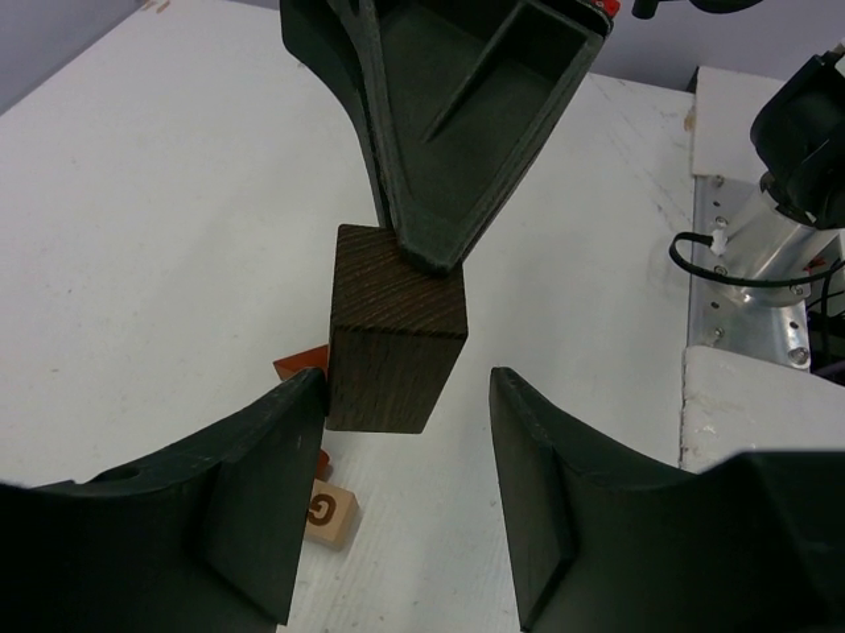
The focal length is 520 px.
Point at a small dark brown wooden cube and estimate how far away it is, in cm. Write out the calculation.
Position in the image: (398, 317)
Opposite edges: (330, 327), (466, 332)
Size in the image = sqrt((466 - 330)^2 + (332 - 327)^2) = 136 px
Real size ≈ 3.0 cm
Depth = focal length * real size / size in the image = 520 * 3.0 / 136 = 11.5 cm
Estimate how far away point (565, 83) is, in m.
0.151
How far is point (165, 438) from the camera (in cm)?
35.3
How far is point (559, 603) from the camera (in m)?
0.084
